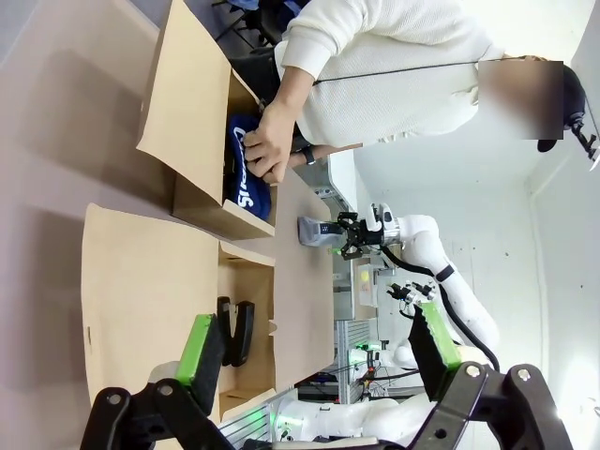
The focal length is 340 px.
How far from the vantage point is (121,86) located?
1.250 feet

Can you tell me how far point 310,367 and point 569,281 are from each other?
2.909m

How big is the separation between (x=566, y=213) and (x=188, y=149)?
3477 mm

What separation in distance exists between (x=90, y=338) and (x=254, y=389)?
0.385m

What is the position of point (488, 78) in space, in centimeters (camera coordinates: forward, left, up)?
(64.7, -43.7, 35.1)

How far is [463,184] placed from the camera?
3.596 metres

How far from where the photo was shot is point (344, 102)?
80.6 centimetres

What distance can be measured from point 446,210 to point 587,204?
1.665 meters

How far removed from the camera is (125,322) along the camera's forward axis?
275 mm

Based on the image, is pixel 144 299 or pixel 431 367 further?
pixel 144 299

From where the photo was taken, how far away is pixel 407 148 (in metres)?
3.187

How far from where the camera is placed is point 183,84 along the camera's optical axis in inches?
13.35

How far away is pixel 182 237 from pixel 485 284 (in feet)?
11.795

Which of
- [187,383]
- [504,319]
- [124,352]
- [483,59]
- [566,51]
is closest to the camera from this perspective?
[187,383]

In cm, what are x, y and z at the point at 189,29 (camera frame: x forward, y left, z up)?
(34.3, 13.2, 24.0)

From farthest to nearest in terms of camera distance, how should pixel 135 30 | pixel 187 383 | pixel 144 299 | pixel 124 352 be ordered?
pixel 135 30 → pixel 144 299 → pixel 124 352 → pixel 187 383

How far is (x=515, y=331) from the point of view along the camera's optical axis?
2.937 meters

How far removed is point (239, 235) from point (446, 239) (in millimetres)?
3421

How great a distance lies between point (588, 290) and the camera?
211.9 cm

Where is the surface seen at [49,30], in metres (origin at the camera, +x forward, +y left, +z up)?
(0.261, 0.286, 0.227)

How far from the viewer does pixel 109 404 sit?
0.262 feet

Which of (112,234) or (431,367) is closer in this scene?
(431,367)

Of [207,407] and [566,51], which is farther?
[566,51]
